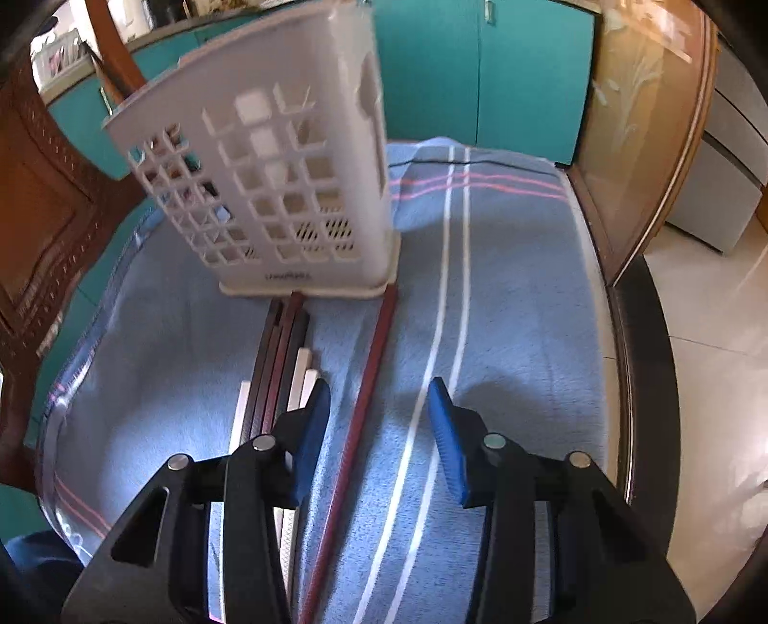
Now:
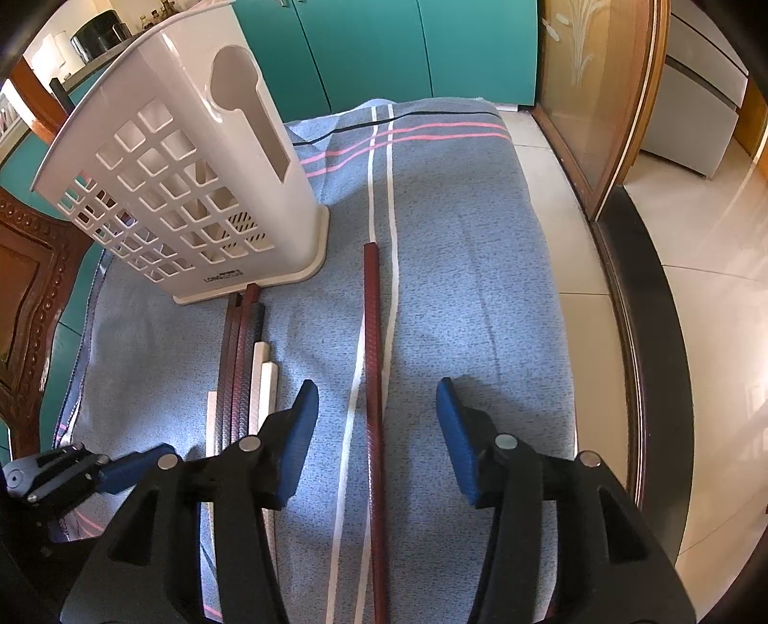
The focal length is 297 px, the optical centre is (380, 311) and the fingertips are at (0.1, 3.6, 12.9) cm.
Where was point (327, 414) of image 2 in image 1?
[387, 429]
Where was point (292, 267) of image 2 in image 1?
[363, 283]
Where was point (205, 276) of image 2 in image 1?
[268, 272]
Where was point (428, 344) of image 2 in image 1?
[492, 375]
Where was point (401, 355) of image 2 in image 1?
[465, 383]
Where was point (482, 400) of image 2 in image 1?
[538, 431]
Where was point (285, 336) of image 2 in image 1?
[350, 349]
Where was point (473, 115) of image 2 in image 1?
[540, 174]
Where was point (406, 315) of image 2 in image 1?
[473, 347]
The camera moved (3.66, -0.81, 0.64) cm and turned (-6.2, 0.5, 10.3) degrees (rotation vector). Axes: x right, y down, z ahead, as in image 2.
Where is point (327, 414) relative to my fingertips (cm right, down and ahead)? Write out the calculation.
Match in image 1: (387, 429)
Lens distortion: too large to triangulate
Depth by eye: about 13.1 cm
Right of the camera: about -2.5 cm
Down from the camera: about 4.8 cm
Offset = (right, down, depth) - fingertips = (-2.5, 4.8, 13.1) - (0.1, 3.6, 12.9) = (-2.6, 1.2, 0.2) cm
If I closed now, would that point be between the fingertips? maybe
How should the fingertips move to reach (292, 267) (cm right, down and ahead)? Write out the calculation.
Match in image 1: (363, 283)
Lens distortion: too large to triangulate
Depth by eye: about 16.6 cm
Right of the camera: about -5.1 cm
Down from the camera: about -2.6 cm
Offset = (right, down, depth) - fingertips = (-5.1, -2.6, 16.6) - (0.1, 3.6, 12.9) = (-5.2, -6.2, 3.7) cm
If I closed now, would that point be between the fingertips? no
